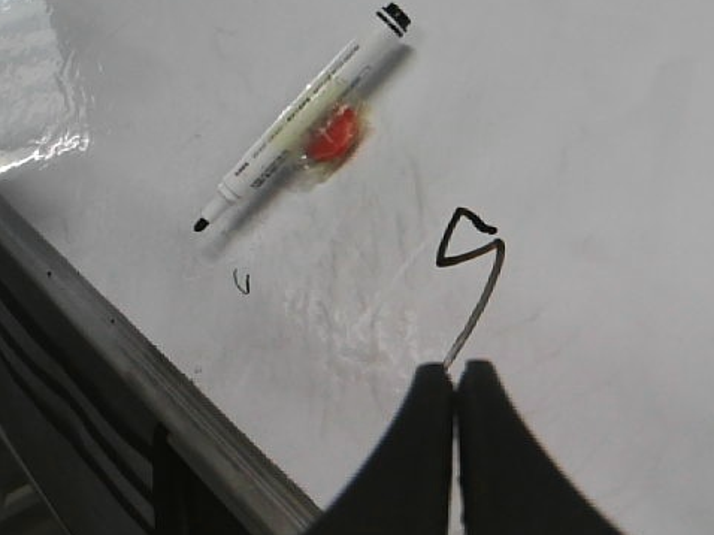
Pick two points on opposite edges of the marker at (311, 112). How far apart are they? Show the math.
Actual size ~ 12.9 cm
Edge pixels: (221, 214), (403, 10)
Size in the image = sqrt((403 - 221)**2 + (214 - 10)**2) = 273 px
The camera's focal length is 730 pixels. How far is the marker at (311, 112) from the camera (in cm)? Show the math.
Distance = focal length * actual size / size in the image = 730 * 12.9 / 273 = 34.5 cm
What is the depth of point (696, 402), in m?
0.240
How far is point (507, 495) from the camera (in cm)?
7.5
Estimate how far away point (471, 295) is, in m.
0.291
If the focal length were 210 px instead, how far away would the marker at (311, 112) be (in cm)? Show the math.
Distance = focal length * actual size / size in the image = 210 * 12.9 / 273 = 9.9 cm
